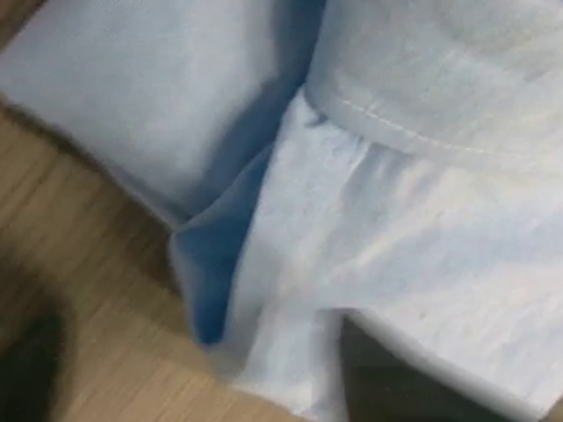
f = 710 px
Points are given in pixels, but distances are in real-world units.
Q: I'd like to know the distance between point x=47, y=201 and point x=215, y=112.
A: Roughly 4 cm.
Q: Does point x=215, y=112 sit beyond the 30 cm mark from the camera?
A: no
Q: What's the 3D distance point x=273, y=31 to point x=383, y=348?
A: They're about 6 cm apart.
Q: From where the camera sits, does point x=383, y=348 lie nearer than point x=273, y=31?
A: yes
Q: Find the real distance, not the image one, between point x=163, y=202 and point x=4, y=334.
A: My estimate is 4 cm.
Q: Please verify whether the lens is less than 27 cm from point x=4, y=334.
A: yes
